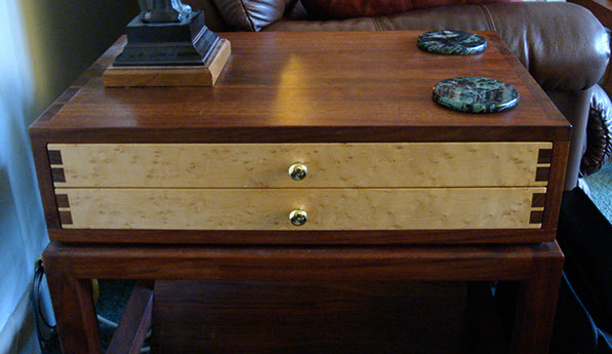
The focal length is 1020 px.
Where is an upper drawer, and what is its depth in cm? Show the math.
Position in the image: (306, 154)
Endpoints: (51, 166), (547, 162)
Apparent span = √((547 - 51)² + (166 - 162)²) = 496 px
Real span ≈ 51.8 cm
Depth = focal length · real span / apparent span = 1020 · 51.8 / 496 = 106.5 cm
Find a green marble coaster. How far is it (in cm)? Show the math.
Position in the image: (476, 94)
Endpoints: (434, 91), (519, 96)
Apparent span = √((519 - 434)² + (96 - 91)²) = 85 px
Real span ≈ 9.1 cm
Depth = focal length · real span / apparent span = 1020 · 9.1 / 85 = 109.2 cm
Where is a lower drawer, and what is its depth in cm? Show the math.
Position in the image: (301, 199)
Endpoints: (59, 207), (539, 207)
Apparent span = 539 - 59 = 480 px
Real span ≈ 51.2 cm
Depth = focal length · real span / apparent span = 1020 · 51.2 / 480 = 108.8 cm
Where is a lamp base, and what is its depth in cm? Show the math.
Position in the image: (171, 72)
Endpoints: (103, 81), (227, 61)
Apparent span = √((227 - 103)² + (81 - 61)²) = 126 px
Real span ≈ 14.3 cm
Depth = focal length · real span / apparent span = 1020 · 14.3 / 126 = 115.8 cm
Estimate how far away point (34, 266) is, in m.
1.406
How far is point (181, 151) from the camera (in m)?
1.061
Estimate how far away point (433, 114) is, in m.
1.069
